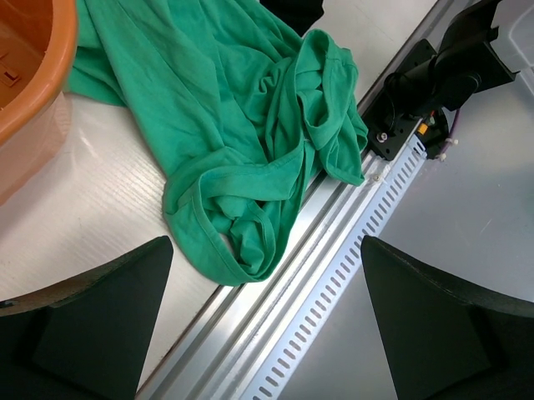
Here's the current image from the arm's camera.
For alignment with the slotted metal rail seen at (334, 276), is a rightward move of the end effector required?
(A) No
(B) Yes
(B)
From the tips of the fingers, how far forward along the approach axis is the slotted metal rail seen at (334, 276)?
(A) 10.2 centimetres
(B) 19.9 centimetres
(A)
